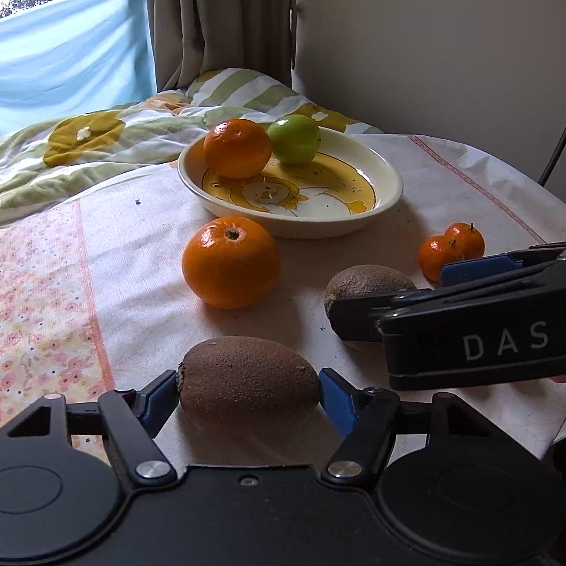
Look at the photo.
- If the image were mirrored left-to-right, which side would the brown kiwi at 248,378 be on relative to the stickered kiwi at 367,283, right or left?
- right
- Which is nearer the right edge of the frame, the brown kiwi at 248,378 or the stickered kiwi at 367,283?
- the stickered kiwi
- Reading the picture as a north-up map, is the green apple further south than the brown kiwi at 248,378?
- no
